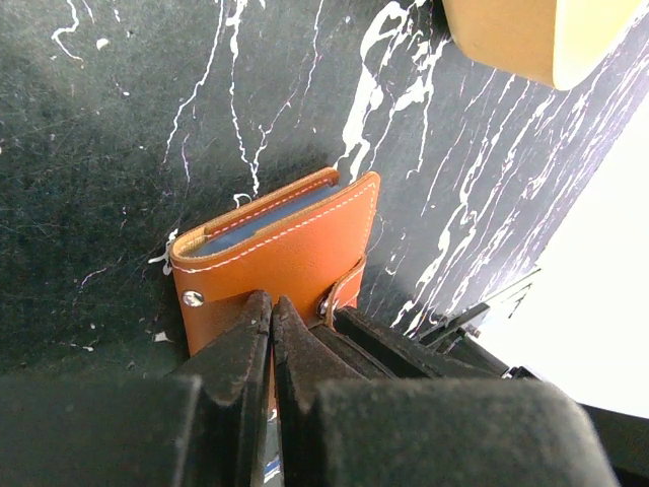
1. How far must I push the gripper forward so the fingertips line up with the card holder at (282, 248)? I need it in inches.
0.2 in
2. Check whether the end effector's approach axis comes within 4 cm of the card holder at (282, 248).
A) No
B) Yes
B)
